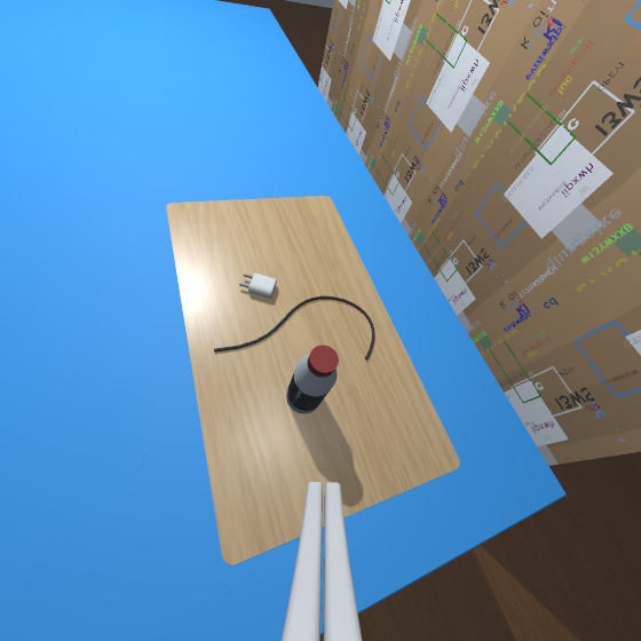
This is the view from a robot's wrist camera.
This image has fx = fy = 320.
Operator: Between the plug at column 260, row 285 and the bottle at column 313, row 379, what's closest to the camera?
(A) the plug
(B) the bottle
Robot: B
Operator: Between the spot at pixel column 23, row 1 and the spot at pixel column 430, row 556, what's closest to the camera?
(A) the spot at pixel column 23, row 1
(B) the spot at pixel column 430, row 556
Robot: B
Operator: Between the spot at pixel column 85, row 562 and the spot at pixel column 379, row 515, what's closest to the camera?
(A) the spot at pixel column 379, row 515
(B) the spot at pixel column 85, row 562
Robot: B
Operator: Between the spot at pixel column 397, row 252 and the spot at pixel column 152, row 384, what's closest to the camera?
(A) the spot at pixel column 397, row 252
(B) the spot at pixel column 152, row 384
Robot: B
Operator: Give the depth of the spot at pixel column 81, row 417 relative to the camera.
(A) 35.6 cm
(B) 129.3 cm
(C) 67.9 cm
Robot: A
